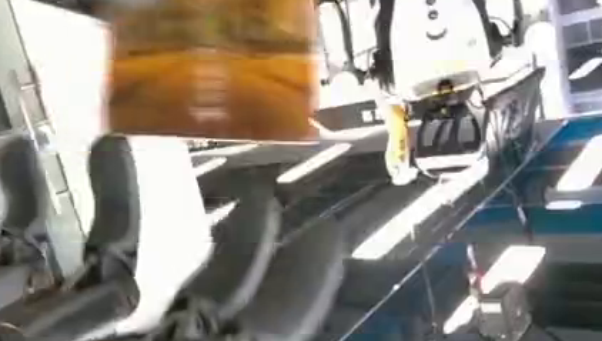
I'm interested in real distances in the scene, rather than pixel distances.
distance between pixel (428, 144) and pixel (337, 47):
0.43 metres.
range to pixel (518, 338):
2.12 metres.
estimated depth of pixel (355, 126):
7.56 metres.
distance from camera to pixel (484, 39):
1.92 metres.
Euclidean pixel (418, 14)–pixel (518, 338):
1.09 metres.
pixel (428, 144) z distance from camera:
2.12 metres.
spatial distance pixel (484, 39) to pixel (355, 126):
5.64 metres.
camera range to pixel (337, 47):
2.06 metres.
